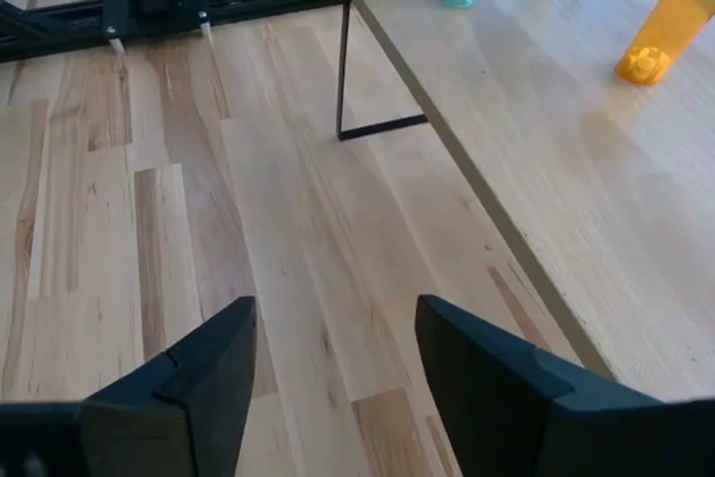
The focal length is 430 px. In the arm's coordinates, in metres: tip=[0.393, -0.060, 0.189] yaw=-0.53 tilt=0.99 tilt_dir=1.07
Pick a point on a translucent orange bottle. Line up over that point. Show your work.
Translucent orange bottle: at (678, 20)
Spot straight below the gripper: (330, 452)
Error right in the picture ≈ 0.169 m
Error up in the picture ≈ 0.157 m
Picture right, in the arm's axes = (cos(yaw), sin(yaw)) = (cos(-0.53), sin(-0.53)) = (0.863, -0.506)
Picture up, in the arm's axes = (-sin(yaw), cos(yaw)) = (0.506, 0.863)
Move = error right · picture right + error up · picture up = 0.169 · (0.863, -0.506) + 0.157 · (0.506, 0.863) = (0.225, 0.050) m
Target = tip + move = (0.393, -0.060) + (0.225, 0.050) = (0.618, -0.010) m
Distance to move = √(0.225² + 0.050²) = 0.230 m
Lined up before moving (within 0.02 m)? 0.230 ≥ 0.02, so no
